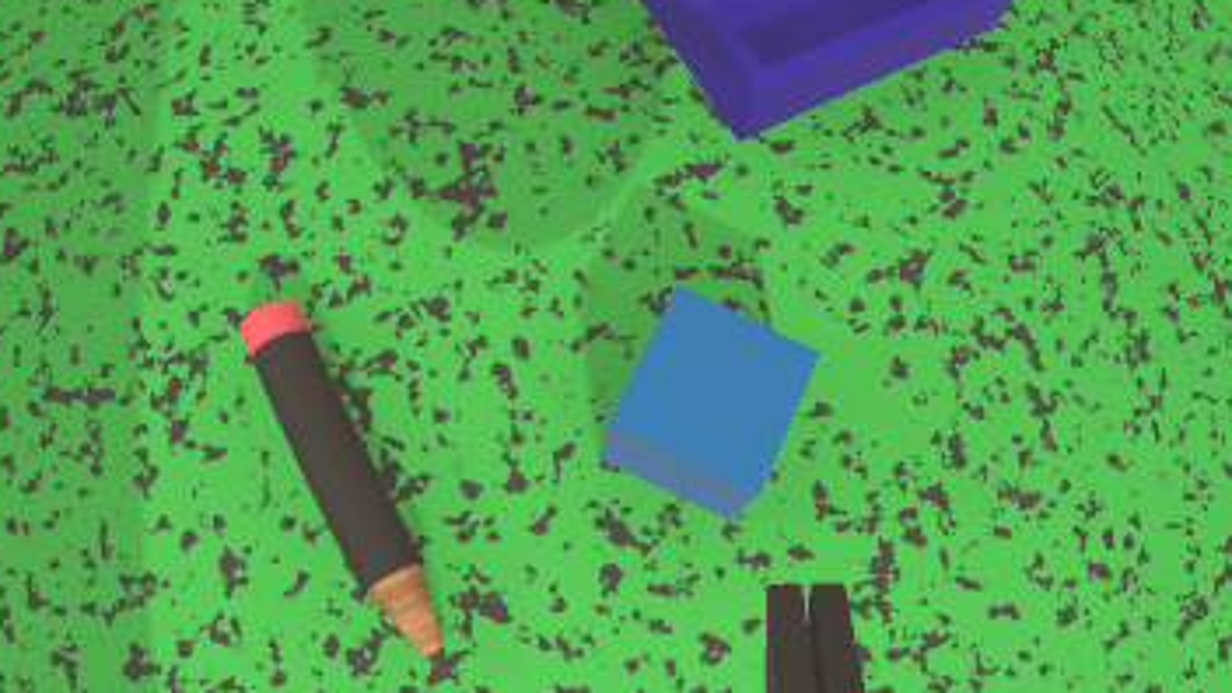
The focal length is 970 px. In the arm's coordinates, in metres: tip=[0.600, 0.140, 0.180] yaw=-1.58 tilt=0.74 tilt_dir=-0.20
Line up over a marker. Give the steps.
Marker: pixel (341, 474)
Where the gripper would land if it went straight down: (678, 651)
Error right in the picture ≈ -0.077 m
Error up in the picture ≈ 0.034 m
Picture right, in the arm's axes = (cos(yaw), sin(yaw)) = (cos(-1.58), sin(-1.58)) = (-0.009, -1.000)
Picture up, in the arm's axes = (-sin(yaw), cos(yaw)) = (1.000, -0.009)
Move = error right × picture right + error up × picture up = -0.077 × (-0.009, -1.000) + 0.034 × (1.000, -0.009) = (0.035, 0.077) m
Target = tip + move = (0.600, 0.140) + (0.035, 0.077) = (0.635, 0.217) m
Distance to move = √(0.035² + 0.077²) = 0.085 m
Lined up before the move (within 0.02 m)? 0.085 ≥ 0.02, so no
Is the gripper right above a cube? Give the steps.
Cube: pixel (708, 404)
Where the gripper would land if it went straight down: (678, 651)
Error right in the picture ≈ 0.002 m
Error up in the picture ≈ 0.051 m
Picture right, in the arm's axes = (cos(yaw), sin(yaw)) = (cos(-1.58), sin(-1.58)) = (-0.009, -1.000)
Picture up, in the arm's axes = (-sin(yaw), cos(yaw)) = (1.000, -0.009)
Move = error right × picture right + error up × picture up = 0.002 × (-0.009, -1.000) + 0.051 × (1.000, -0.009) = (0.051, -0.002) m
Target = tip + move = (0.600, 0.140) + (0.051, -0.002) = (0.651, 0.138) m
Distance to move = √(0.051² + (-0.002)²) = 0.051 m
Lined up (within 0.02 m)? 0.051 ≥ 0.02, so no
